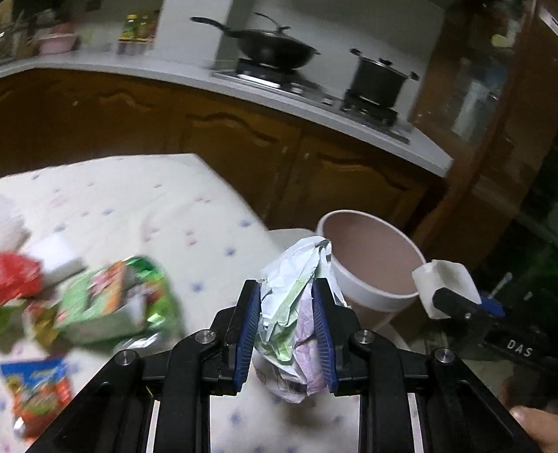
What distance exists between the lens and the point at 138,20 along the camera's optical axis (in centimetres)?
100.0

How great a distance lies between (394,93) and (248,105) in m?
0.57

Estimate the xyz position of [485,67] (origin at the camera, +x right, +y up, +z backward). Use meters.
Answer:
(0.772, 0.586, -0.644)

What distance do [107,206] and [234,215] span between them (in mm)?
193

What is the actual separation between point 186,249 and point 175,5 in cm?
115.9

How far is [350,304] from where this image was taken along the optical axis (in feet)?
1.15

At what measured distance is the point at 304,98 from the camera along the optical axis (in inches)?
31.20

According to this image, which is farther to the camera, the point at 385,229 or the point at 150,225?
the point at 385,229

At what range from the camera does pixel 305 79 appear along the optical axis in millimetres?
1159

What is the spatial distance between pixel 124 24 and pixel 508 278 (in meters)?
2.40

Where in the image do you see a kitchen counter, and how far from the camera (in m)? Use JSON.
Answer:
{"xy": [253, 90], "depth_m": 0.756}

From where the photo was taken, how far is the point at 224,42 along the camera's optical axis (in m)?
0.92

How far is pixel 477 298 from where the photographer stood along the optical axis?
0.679ft

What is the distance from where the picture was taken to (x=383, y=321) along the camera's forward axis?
1.196ft

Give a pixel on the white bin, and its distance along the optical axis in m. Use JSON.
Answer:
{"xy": [373, 294], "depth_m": 0.325}

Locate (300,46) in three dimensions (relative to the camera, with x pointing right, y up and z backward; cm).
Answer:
(7.7, 65.3, -82.0)

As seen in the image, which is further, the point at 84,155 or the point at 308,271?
the point at 84,155

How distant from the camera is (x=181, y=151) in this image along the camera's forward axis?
0.86 m

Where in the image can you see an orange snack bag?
(37, 390)

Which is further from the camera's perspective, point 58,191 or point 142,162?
point 142,162
